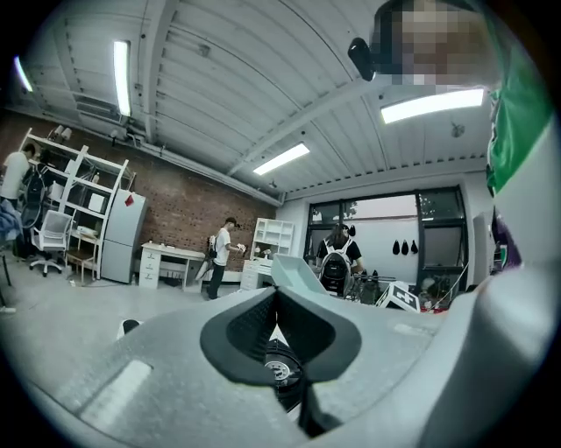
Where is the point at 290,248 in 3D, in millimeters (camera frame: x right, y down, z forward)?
(317, 728, 3465)

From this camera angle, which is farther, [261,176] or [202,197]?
[261,176]

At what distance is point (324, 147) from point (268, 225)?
233.8 cm

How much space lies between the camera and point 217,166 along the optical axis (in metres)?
3.115

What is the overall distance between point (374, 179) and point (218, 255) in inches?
132.76

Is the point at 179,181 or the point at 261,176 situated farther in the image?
the point at 261,176

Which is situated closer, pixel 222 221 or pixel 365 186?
pixel 365 186

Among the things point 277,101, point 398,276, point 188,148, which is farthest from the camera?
point 188,148

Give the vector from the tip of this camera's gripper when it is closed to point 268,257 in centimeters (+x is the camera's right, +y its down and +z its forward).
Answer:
(-28.6, 95.7, 351.0)

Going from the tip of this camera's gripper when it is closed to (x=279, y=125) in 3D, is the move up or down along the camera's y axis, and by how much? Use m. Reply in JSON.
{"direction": "up", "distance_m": 1.508}

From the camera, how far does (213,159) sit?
9.274 ft

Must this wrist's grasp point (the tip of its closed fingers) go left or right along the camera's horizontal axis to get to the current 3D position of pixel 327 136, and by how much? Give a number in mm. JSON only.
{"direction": "right", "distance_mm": 756}

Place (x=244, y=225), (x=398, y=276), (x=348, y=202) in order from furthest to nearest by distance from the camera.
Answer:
(x=244, y=225)
(x=348, y=202)
(x=398, y=276)

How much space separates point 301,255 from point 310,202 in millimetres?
1555

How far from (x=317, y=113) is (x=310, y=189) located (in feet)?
7.541

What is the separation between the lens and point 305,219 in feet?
12.083

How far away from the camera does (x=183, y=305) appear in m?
1.617

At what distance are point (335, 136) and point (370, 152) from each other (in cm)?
72.1

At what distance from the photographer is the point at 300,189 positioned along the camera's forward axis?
12.363 ft

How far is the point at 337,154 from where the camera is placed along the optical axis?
210.4cm

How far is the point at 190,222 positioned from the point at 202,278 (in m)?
1.267

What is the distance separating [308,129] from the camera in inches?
68.94

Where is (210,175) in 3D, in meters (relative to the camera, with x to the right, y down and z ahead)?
(-1.538, -1.052, 2.741)

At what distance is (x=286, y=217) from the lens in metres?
4.052

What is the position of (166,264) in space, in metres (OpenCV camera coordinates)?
(-2.314, 0.898, 2.209)

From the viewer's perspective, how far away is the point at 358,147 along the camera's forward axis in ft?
6.069

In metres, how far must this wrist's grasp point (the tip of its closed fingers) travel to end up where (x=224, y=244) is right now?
2.312
